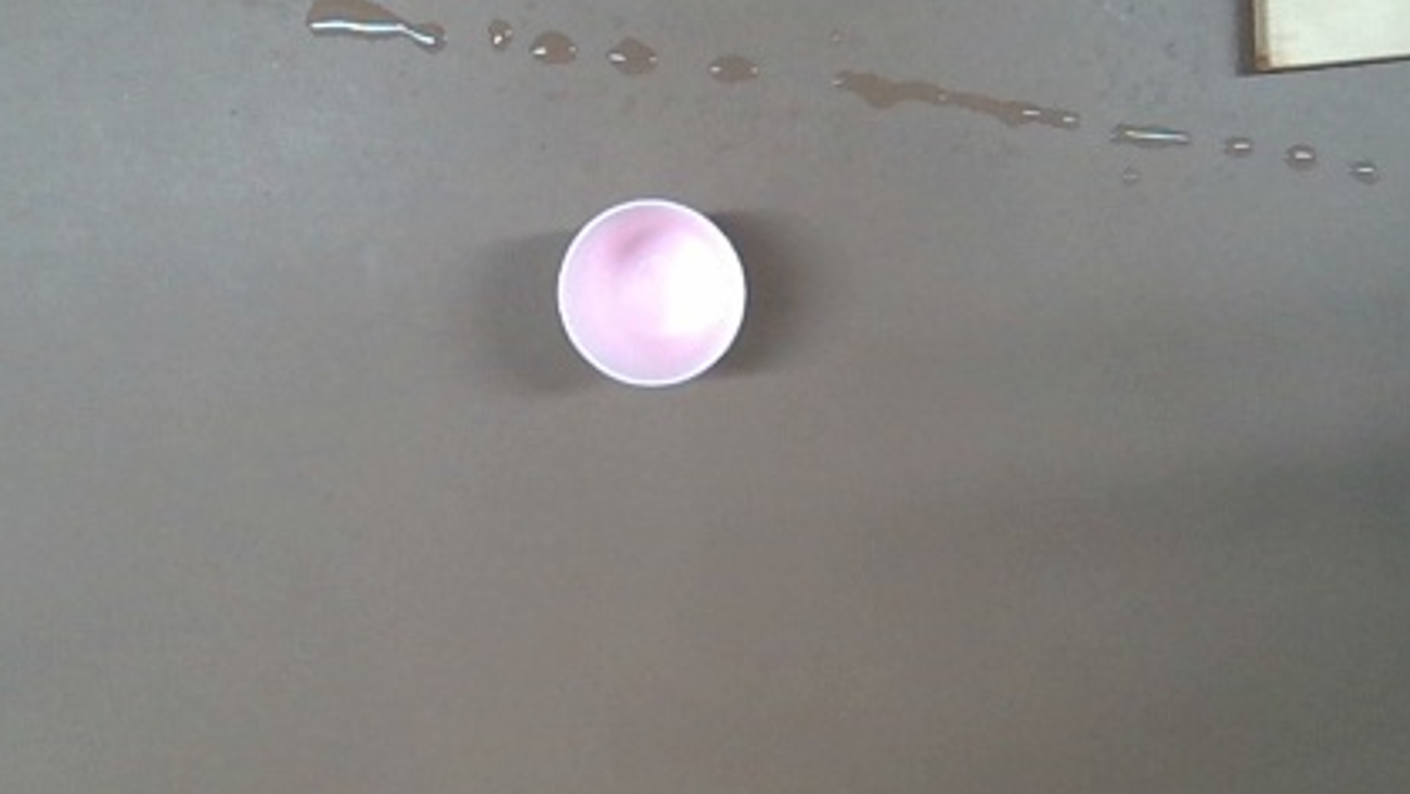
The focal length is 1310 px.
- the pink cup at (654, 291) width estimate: 83 mm.
